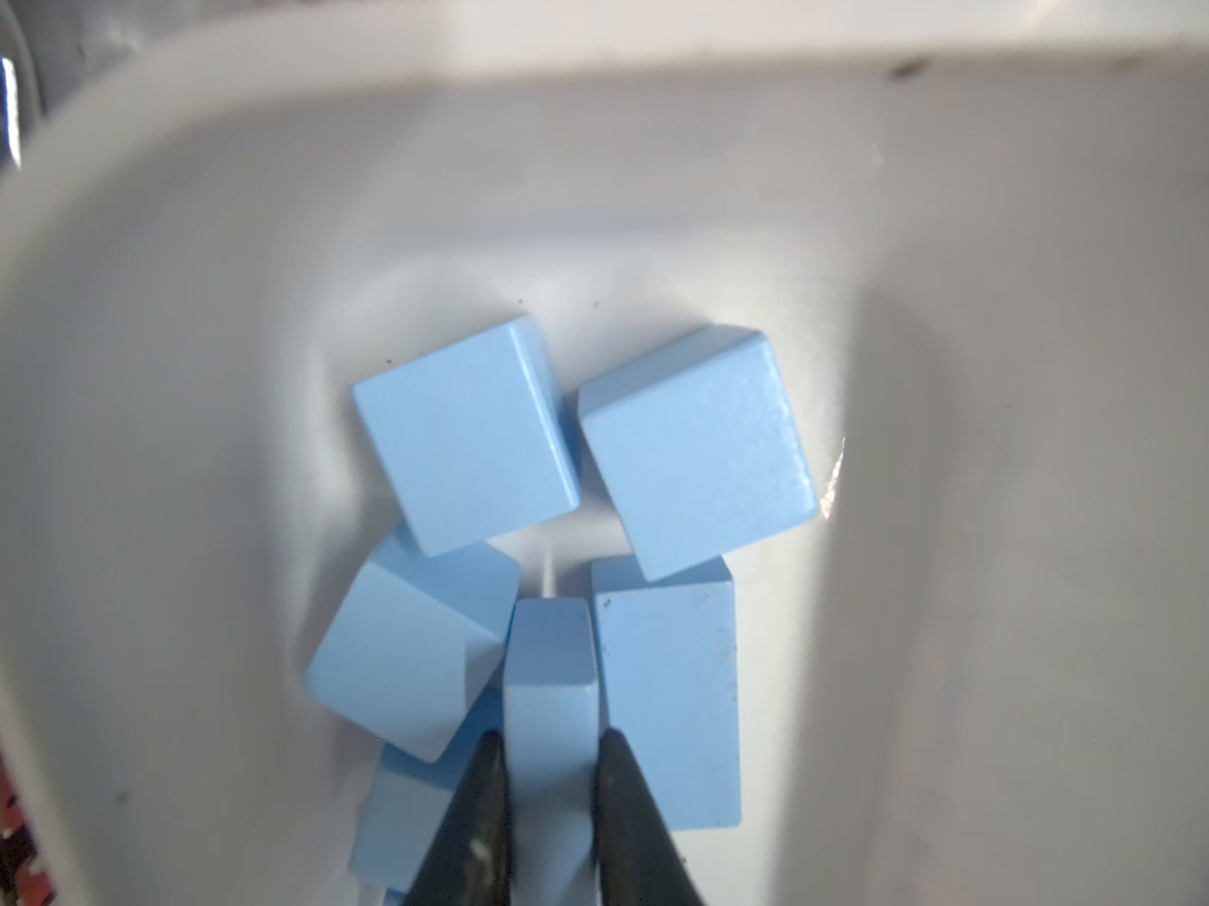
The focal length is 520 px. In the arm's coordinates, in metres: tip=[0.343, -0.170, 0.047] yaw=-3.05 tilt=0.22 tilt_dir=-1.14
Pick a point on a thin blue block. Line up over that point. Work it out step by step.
Thin blue block: pixel (549, 655)
Going straight down, the gripper lands at: (557, 751)
Offset right in the picture ≈ -0.001 m
Offset up in the picture ≈ 0.022 m
Picture right, in the arm's axes = (cos(yaw), sin(yaw)) = (cos(-3.05), sin(-3.05)) = (-0.996, -0.091)
Picture up, in the arm's axes = (-sin(yaw), cos(yaw)) = (0.091, -0.996)
Move = offset right · picture right + offset up · picture up = -0.001 · (-0.996, -0.091) + 0.022 · (0.091, -0.996) = (0.003, -0.022) m
New position = tip + move = (0.343, -0.170) + (0.003, -0.022) = (0.346, -0.192) m
Length of the move = √(0.003² + (-0.022)²) = 0.022 m
Lined up before moving (within 0.02 m)? 0.022 ≥ 0.02, so no
